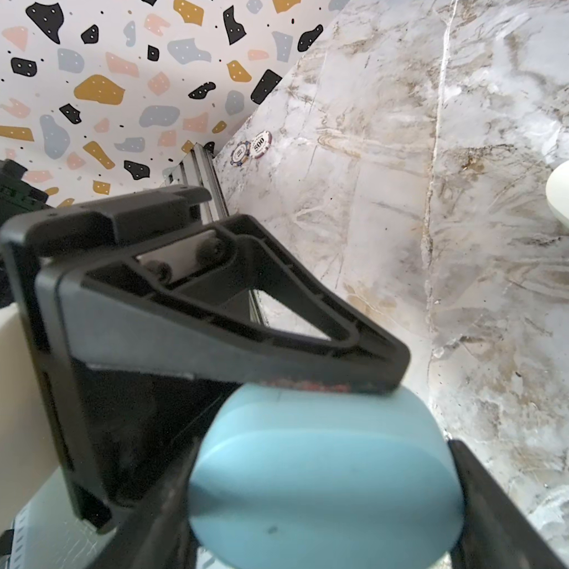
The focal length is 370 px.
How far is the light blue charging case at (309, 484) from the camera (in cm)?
7.5
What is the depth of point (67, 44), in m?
0.489
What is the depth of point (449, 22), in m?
0.384
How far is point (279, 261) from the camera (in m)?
0.120
